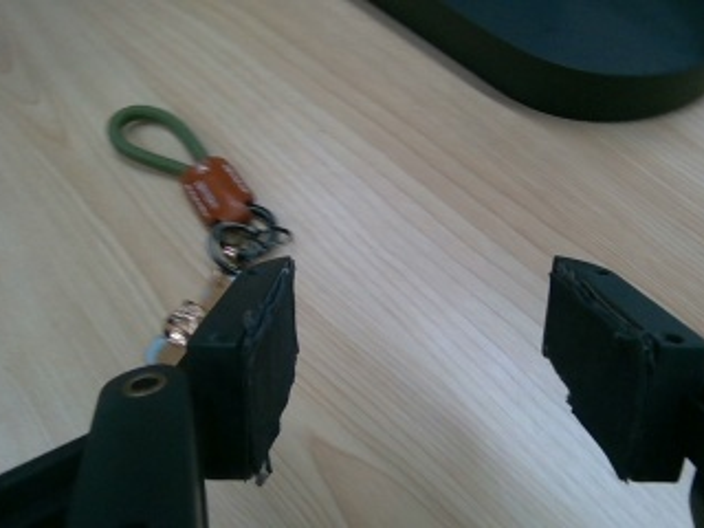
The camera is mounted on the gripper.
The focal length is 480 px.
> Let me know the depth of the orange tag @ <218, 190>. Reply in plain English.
The orange tag @ <218, 190> is at a depth of 8.7 inches.
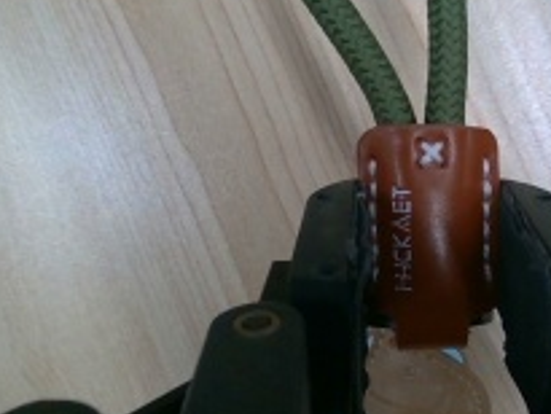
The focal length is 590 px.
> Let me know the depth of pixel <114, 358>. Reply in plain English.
Pixel <114, 358> is at a depth of 6.6 inches.
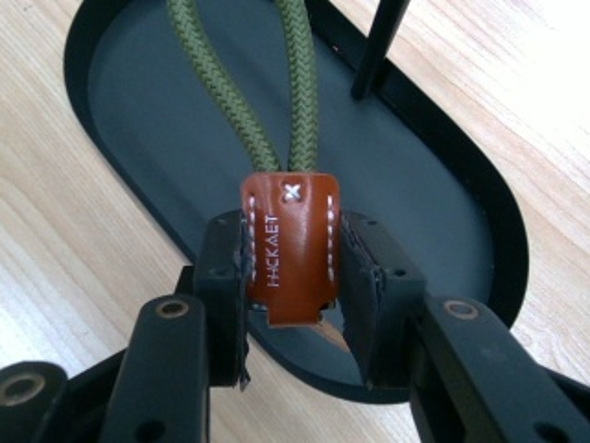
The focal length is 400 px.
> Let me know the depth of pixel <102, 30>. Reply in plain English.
Pixel <102, 30> is at a depth of 9.7 inches.
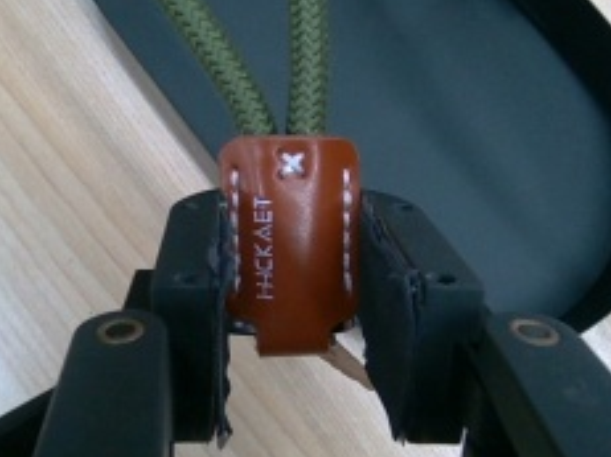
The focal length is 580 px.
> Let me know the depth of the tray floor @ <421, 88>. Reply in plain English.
The tray floor @ <421, 88> is at a depth of 10.0 inches.
